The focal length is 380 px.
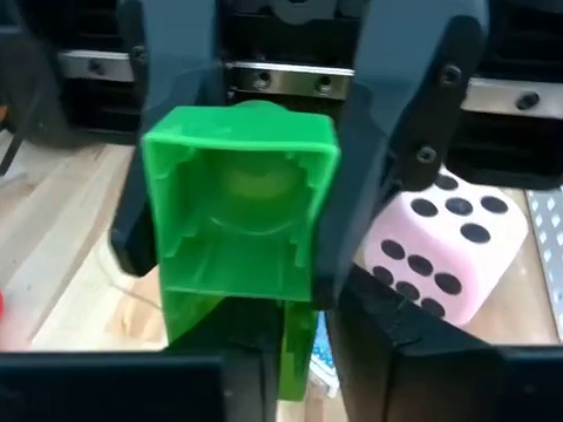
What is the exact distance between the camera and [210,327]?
0.214 feet

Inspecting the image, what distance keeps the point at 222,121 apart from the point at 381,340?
0.05 meters

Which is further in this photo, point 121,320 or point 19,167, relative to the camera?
point 19,167

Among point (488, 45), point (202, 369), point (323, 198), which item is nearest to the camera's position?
point (202, 369)

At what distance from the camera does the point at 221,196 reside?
75mm

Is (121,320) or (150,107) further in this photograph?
(121,320)

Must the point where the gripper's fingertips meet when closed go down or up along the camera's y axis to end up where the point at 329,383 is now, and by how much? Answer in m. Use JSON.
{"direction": "down", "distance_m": 0.084}

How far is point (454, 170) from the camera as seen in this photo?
135 mm

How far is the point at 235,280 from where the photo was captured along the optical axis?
0.236 feet

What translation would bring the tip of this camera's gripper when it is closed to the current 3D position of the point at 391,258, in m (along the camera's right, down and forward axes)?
(0.065, 0.014, 0.147)

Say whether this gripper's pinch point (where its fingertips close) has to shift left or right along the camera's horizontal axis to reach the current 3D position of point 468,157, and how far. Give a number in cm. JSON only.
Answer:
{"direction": "right", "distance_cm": 5.7}

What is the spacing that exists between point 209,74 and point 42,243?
288 mm

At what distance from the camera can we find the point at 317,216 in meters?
0.07

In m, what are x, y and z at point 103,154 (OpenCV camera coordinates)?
(-0.190, -0.061, 0.403)

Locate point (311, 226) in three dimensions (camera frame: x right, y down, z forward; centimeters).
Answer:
(0.5, 0.3, 7.1)

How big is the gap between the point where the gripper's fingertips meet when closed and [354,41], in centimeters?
7.1

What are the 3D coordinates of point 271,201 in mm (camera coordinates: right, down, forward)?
(-2, -2, 75)

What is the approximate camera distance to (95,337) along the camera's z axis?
0.26 m

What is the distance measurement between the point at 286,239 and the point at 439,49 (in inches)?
2.32

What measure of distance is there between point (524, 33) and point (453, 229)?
0.14m

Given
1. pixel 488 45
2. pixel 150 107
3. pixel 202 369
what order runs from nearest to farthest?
pixel 202 369 < pixel 150 107 < pixel 488 45

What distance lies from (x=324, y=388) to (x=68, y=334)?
0.576 feet

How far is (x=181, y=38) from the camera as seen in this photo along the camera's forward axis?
97 millimetres

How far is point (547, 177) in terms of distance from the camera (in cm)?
12.5

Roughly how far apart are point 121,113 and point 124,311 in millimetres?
173

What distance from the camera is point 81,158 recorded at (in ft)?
1.30

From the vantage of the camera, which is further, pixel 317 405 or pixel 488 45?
pixel 317 405
